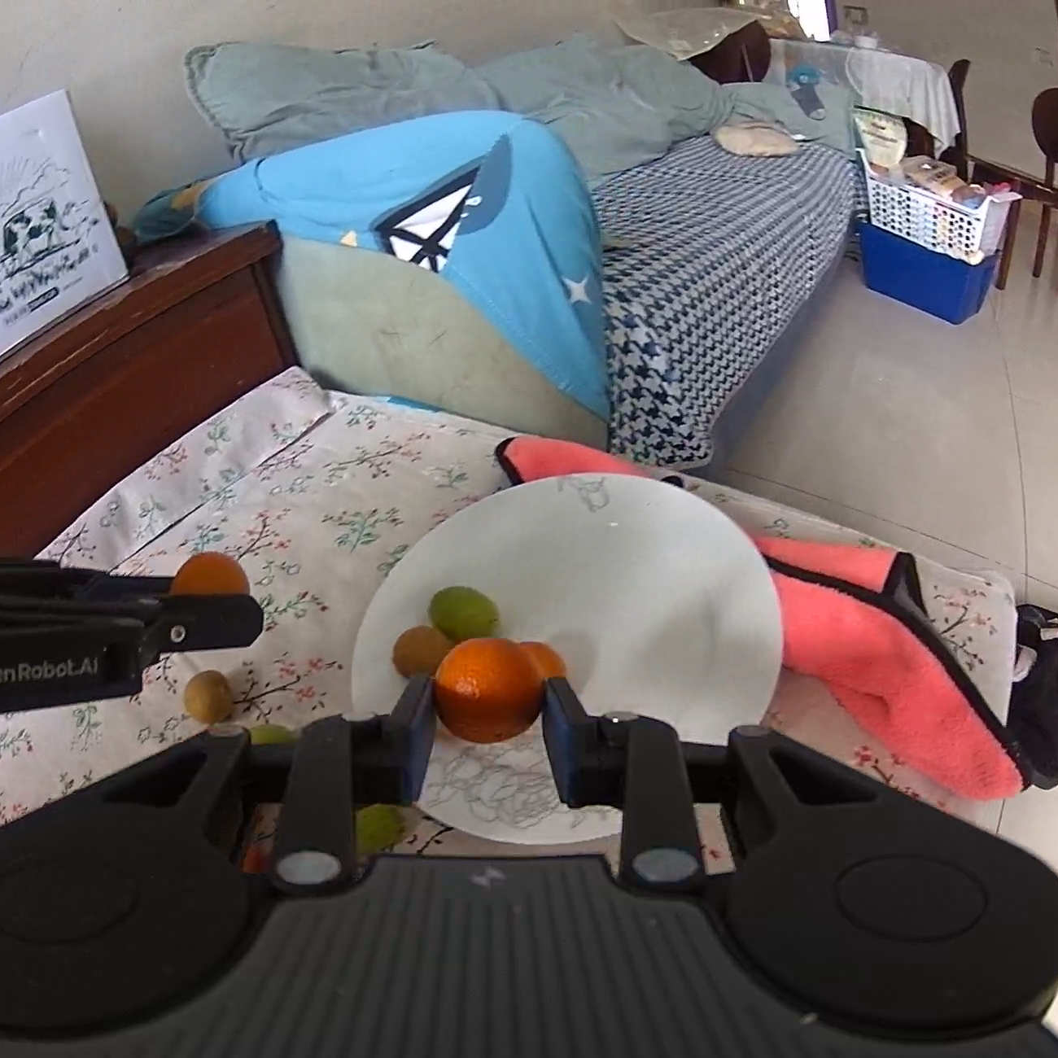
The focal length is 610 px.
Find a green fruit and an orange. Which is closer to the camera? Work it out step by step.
Green fruit: at (460, 611), depth ≈ 28.2 cm
Orange: at (487, 681), depth ≈ 13.0 cm
Comparison: 13.0 < 28.2
Answer: orange
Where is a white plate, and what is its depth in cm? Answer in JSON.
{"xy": [654, 601], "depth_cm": 28.4}
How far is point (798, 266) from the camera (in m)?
0.876
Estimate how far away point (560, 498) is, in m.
0.338
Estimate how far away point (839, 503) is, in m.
0.778
